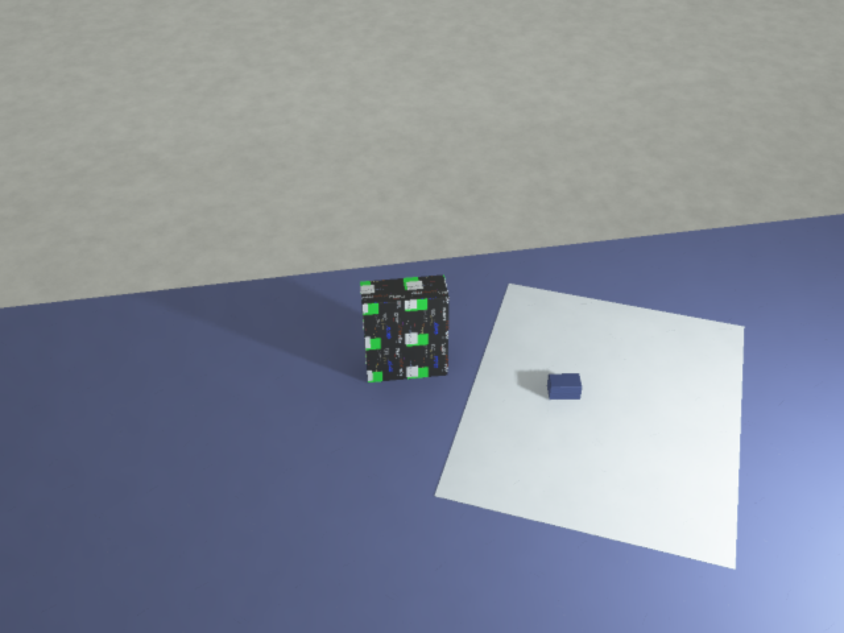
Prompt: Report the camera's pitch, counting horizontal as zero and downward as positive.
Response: approximately 42 degrees

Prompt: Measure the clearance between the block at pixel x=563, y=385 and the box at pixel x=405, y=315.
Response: approximately 132 mm

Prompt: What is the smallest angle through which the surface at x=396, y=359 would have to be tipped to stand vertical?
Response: approximately 0 degrees

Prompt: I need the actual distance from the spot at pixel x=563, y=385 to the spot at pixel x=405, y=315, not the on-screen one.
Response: approximately 224 mm

